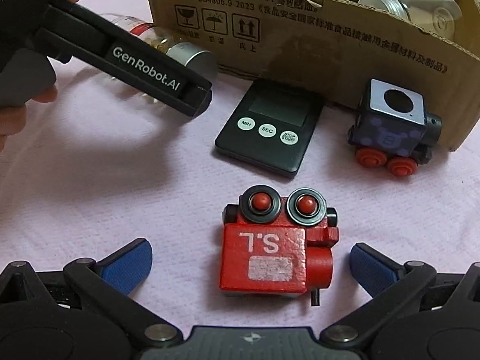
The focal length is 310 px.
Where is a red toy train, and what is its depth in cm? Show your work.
Position in the image: (279, 240)
Edge pixels: (223, 233), (330, 250)
Apparent size = sqrt((330 - 223)**2 + (250 - 233)**2) = 108 px
True size ~ 4.8 cm
Distance = focal length * true size / apparent size = 310 * 4.8 / 108 = 13.8 cm
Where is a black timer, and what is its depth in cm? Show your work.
Position in the image: (270, 129)
Edge pixels: (234, 110), (310, 139)
Apparent size = sqrt((310 - 234)**2 + (139 - 110)**2) = 81 px
True size ~ 5.1 cm
Distance = focal length * true size / apparent size = 310 * 5.1 / 81 = 19.5 cm
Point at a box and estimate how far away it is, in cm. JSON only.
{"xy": [320, 44], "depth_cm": 17.1}
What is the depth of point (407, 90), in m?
0.152
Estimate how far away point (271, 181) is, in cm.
17.5
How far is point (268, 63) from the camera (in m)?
0.202
